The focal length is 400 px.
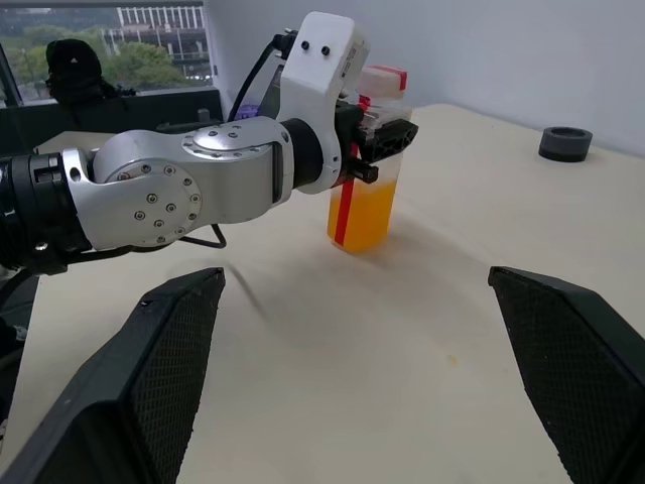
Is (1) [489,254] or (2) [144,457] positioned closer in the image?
(2) [144,457]

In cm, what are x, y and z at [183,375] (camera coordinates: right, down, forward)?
(-2.5, 2.5, 7.4)

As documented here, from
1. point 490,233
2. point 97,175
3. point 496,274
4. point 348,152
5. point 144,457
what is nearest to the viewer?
point 144,457

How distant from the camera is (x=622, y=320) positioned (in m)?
0.07

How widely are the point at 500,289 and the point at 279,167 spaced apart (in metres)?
0.18

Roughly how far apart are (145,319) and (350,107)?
25.0 cm

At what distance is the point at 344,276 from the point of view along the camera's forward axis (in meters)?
0.35

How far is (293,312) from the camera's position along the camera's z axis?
0.31m

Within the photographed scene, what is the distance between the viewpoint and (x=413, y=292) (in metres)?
0.33

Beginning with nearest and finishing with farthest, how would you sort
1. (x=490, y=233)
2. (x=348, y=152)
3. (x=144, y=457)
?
(x=144, y=457) < (x=348, y=152) < (x=490, y=233)

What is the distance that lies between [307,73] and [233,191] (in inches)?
3.61

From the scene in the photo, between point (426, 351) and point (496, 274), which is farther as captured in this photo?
point (426, 351)

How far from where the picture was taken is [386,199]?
1.219 feet

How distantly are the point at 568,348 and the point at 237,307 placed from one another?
27.4cm

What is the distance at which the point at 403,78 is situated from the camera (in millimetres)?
305

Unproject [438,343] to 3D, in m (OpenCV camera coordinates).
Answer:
(0.086, 0.072, 0.282)

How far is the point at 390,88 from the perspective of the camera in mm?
304

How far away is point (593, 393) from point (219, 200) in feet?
0.70

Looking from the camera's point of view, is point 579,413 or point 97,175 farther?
point 97,175

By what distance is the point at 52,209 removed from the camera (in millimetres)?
210

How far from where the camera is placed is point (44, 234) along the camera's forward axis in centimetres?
21.3

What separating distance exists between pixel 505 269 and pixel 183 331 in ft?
0.25

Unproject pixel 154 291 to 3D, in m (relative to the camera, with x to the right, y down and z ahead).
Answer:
(-0.032, 0.010, 0.079)
